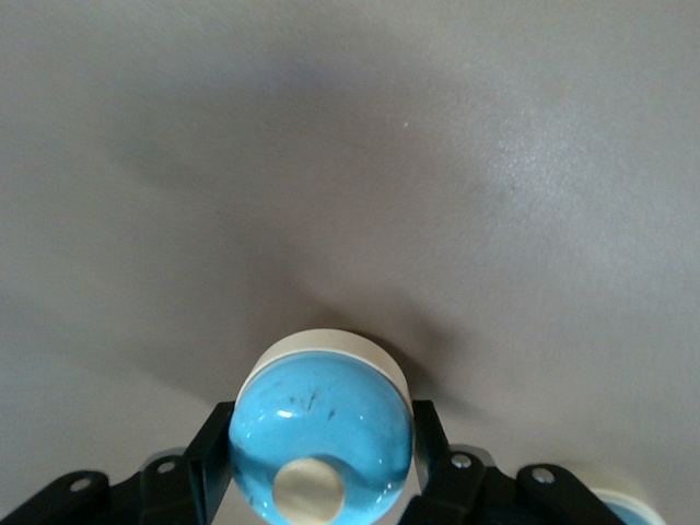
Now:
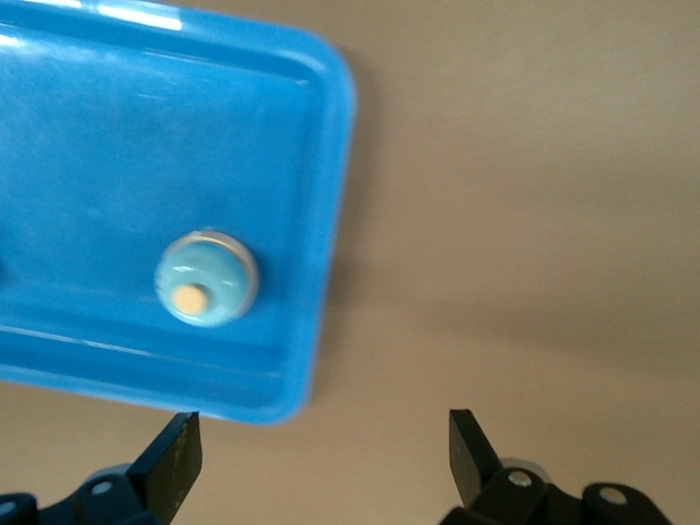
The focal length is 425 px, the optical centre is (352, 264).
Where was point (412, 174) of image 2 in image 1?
out of view
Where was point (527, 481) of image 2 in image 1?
on the gripper
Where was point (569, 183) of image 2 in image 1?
[86, 285]
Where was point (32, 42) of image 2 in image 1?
out of view
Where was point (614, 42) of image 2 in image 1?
[168, 90]
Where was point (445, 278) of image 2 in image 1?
out of view
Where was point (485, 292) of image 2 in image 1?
out of view
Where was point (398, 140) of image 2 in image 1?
out of view
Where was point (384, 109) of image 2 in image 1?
out of view
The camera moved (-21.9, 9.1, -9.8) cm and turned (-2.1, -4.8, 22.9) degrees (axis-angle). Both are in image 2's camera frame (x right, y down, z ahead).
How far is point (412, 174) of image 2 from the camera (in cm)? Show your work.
Match in image 1: out of view, so can't triangulate
Estimated depth ~ 27.3 cm
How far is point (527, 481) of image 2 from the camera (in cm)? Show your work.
Match in image 1: it moves with the camera, so can't triangulate
Estimated depth ~ 10.2 cm
